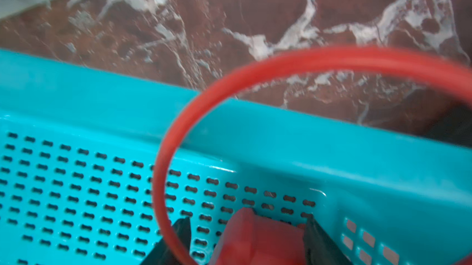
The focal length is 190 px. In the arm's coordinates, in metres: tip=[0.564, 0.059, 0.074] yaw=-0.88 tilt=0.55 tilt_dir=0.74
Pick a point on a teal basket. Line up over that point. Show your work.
Teal basket: at (56, 184)
Going straight down, the gripper lands at: (247, 196)
Gap right in the image ≈ -0.143 m
Gap up in the image ≈ 0.009 m
Image right, in the arm's axes = (cos(yaw), sin(yaw)) = (cos(-0.88), sin(-0.88)) = (0.637, -0.771)
Image up, in the arm's axes = (-sin(yaw), cos(yaw)) = (0.771, 0.637)
Move = gap right * image right + gap up * image up = -0.143 * (0.637, -0.771) + 0.009 * (0.771, 0.637) = (-0.084, 0.116) m
Goal = tip + move = (0.564, 0.059) + (-0.084, 0.116) = (0.480, 0.175) m
Distance to move = sqrt((-0.084)^2 + 0.116^2) = 0.143 m
Already lined up (within 0.02 m)? 0.143 >= 0.02, so no
